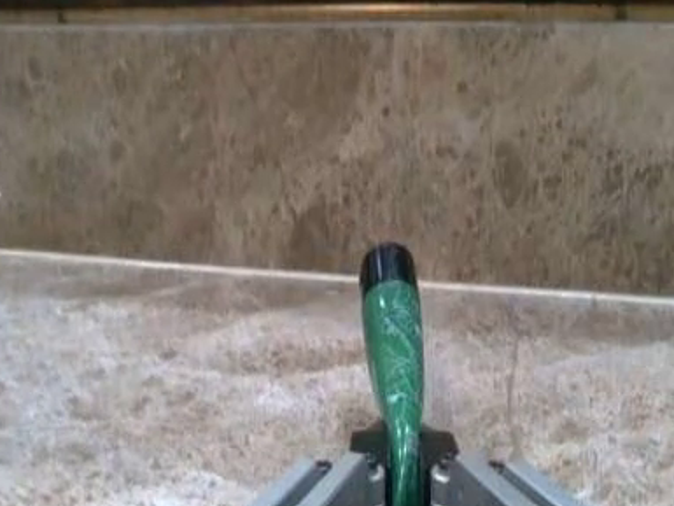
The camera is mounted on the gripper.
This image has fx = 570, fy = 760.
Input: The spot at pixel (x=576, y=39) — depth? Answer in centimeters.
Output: 31.4
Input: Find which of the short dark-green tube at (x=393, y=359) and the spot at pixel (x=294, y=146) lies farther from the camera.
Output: spot at pixel (x=294, y=146)
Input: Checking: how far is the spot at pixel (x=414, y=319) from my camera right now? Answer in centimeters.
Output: 22.6
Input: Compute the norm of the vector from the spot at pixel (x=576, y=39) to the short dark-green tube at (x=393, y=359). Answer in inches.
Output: 7.7
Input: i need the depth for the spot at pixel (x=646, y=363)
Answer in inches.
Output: 11.2
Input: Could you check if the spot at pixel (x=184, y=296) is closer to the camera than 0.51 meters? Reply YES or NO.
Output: YES
